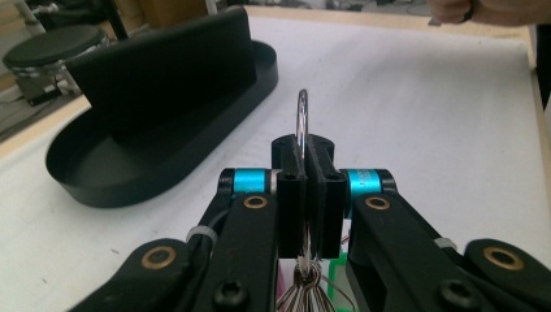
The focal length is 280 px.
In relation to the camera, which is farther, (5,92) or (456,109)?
(5,92)

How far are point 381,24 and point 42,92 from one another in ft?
6.674

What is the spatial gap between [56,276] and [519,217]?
1.122 ft

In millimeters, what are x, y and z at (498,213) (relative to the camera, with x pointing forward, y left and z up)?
(206, -164, -43)

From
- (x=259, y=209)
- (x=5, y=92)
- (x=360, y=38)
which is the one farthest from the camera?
(x=5, y=92)

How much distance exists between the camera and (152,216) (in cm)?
23.8

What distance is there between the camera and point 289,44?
1.488 feet

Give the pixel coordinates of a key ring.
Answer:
(302, 116)

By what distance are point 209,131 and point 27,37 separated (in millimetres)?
1789

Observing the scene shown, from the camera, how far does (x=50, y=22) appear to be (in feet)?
5.139

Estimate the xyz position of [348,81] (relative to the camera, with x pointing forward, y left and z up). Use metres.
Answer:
(0.356, -0.092, 0.095)

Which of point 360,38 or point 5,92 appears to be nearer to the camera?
point 360,38

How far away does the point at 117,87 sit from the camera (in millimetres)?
282

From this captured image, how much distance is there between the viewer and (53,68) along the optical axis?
0.880m

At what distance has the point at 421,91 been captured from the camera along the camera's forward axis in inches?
12.76

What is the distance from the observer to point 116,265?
0.209 metres

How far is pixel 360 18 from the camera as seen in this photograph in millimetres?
513

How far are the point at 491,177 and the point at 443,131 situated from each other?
0.202 feet
